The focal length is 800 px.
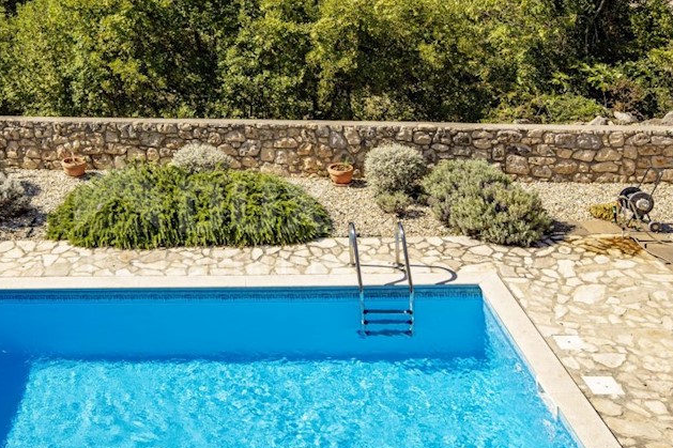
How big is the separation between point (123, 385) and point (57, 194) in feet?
15.7

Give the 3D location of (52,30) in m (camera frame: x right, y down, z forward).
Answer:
(-5.95, -4.09, 16.16)

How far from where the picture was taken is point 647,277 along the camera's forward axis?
1049 cm

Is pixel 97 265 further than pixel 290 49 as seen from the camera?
No

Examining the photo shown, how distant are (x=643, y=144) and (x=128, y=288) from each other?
8.45m

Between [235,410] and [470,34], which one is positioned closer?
[235,410]

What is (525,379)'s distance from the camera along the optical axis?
8.82 m

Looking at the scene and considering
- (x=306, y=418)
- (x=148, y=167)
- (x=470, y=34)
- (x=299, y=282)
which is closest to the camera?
(x=306, y=418)

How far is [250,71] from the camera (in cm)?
1560

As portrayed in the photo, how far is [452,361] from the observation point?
960 centimetres

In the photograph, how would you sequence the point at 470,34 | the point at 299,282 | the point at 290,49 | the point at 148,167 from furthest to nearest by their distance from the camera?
the point at 470,34, the point at 290,49, the point at 148,167, the point at 299,282

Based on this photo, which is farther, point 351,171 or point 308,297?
point 351,171

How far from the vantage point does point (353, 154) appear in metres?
13.5

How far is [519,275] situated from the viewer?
1049 cm

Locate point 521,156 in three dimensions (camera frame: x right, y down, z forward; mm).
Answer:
(2910, -1090, 13607)

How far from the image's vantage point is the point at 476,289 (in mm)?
10216

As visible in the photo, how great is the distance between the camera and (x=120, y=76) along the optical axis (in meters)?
15.6

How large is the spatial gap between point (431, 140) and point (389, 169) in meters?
1.39

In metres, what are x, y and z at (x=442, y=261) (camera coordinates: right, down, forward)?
(1.33, 0.48, 10.78)

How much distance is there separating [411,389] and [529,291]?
2.07m

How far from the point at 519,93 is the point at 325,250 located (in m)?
11.1

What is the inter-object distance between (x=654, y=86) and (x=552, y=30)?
11.0 ft

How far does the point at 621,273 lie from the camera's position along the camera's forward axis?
416 inches
